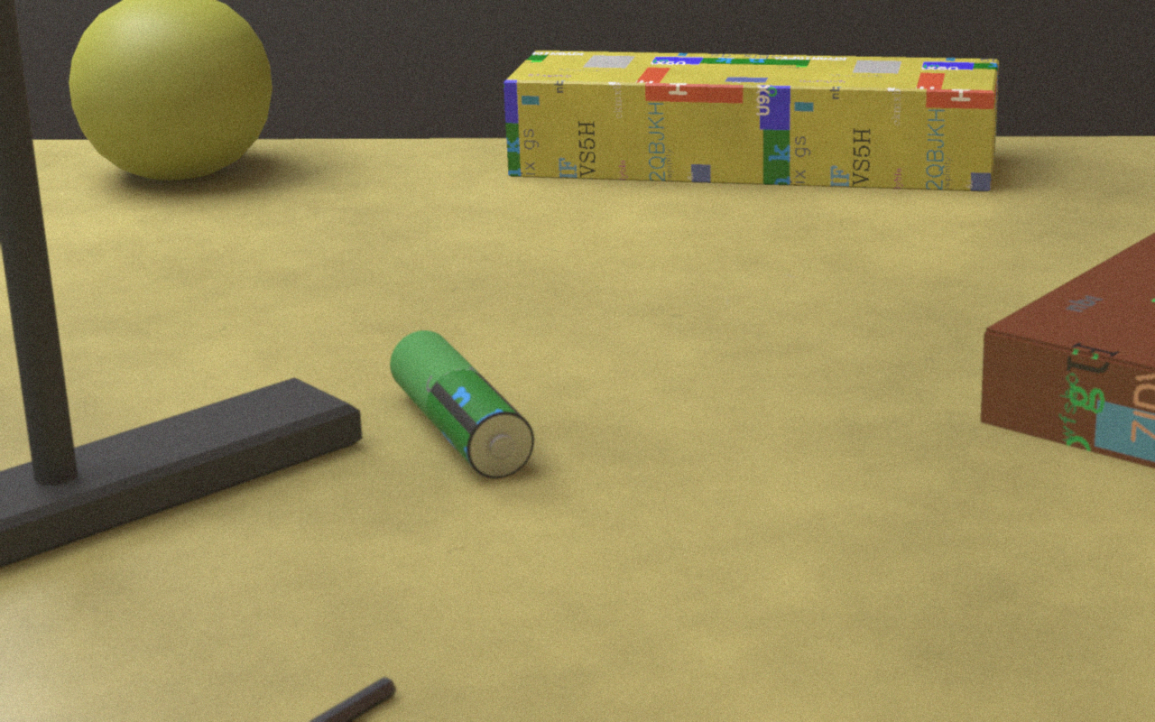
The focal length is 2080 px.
<question>What's the depth of the battery @ (x=462, y=404) in this frame in inches?</question>
<answer>About 20.9 inches.</answer>
<question>What's the distance from my viewpoint to the spot at pixel (x=829, y=625) in inches?</question>
<answer>Approximately 17.8 inches.</answer>
<question>i need the depth for the box @ (x=754, y=119)
Give it in inches.</question>
<answer>Looks like 29.4 inches.</answer>
<question>Checking: how far is the spot at pixel (x=414, y=674) from my camera right now in inches?</question>
<answer>I'd say 17.2 inches.</answer>
<question>how far away is the spot at pixel (x=522, y=457) from the camera in this shot
Give it in inches.</question>
<answer>The camera is 20.8 inches from the spot at pixel (x=522, y=457).</answer>
<question>How far is it from the box @ (x=754, y=119) over to the battery @ (x=462, y=404) in inches?</question>
<answer>roughly 10.1 inches</answer>
